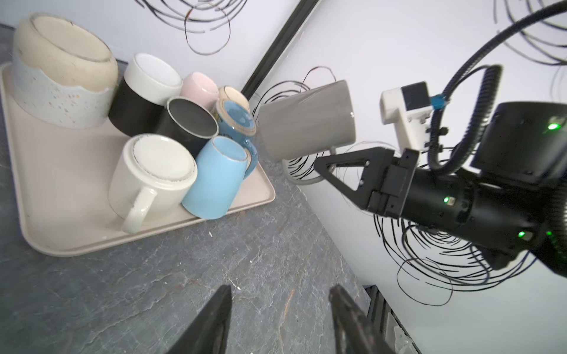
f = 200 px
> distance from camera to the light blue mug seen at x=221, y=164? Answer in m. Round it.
0.28
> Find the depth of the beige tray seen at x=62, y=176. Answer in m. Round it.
0.23
